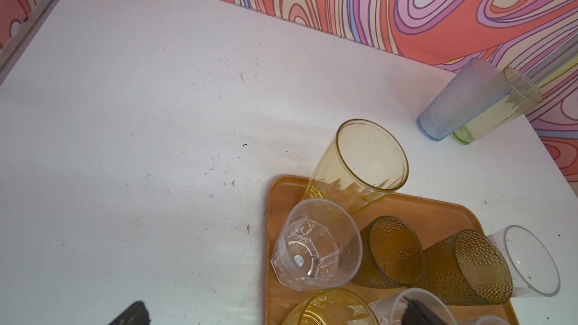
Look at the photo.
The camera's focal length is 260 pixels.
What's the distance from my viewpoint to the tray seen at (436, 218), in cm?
Roughly 44.6 cm
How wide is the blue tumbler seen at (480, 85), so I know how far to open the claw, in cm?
Roughly 7.3 cm
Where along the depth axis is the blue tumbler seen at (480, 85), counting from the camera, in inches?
Roughly 17.3 in
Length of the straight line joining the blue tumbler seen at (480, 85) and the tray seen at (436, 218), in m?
Roughly 0.220 m
